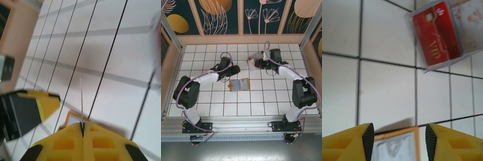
Quick one: depth of the card holder located at (438,36)? Use mm.
214
Vertically, in the gripper's view, how far is the card holder located at (438,36) from the jaws' center line? Use mm. Count down as positive.
-41
quick check: the card holder located at (438,36) left or right of the tool tip
right
